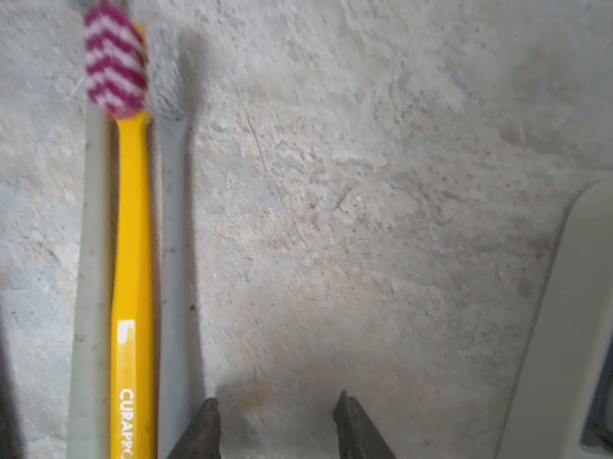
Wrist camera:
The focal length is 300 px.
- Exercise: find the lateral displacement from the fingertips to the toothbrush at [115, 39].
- Best guess: 4.1 cm left.
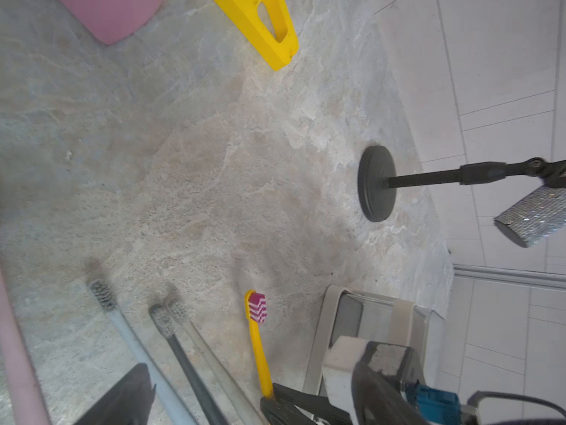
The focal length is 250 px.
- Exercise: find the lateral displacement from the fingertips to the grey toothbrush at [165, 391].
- Best guess: 6.4 cm left.
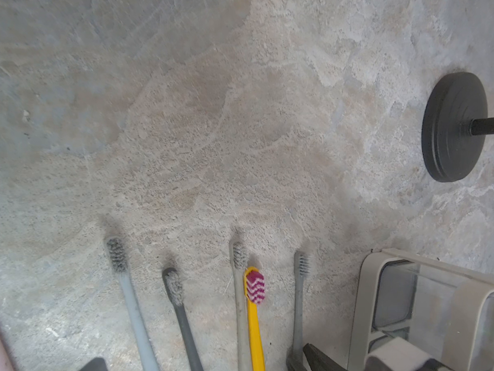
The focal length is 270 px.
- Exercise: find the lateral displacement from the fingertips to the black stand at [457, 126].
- Best guess: 23.8 cm right.
